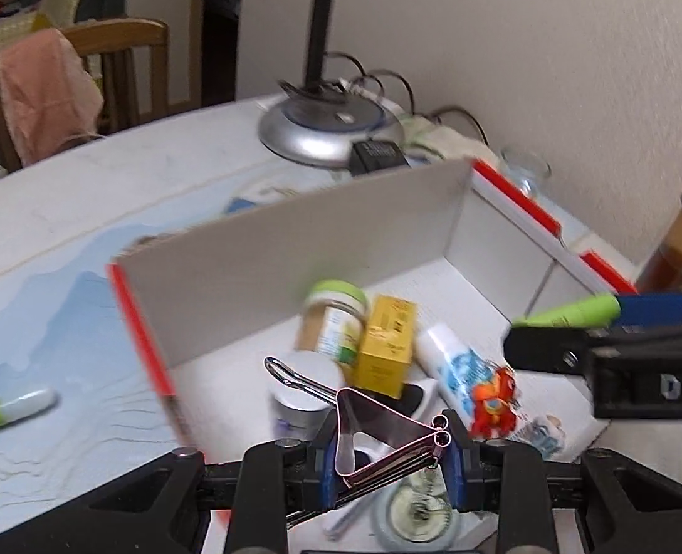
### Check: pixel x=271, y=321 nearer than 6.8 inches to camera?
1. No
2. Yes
1

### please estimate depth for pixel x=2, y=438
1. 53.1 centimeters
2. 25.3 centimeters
2

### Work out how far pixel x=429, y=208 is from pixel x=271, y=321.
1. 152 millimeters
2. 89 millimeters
1

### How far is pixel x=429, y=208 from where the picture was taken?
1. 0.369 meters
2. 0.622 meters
1

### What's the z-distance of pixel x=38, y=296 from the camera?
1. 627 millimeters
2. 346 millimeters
2

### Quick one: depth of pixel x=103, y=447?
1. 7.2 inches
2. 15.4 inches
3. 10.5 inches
3

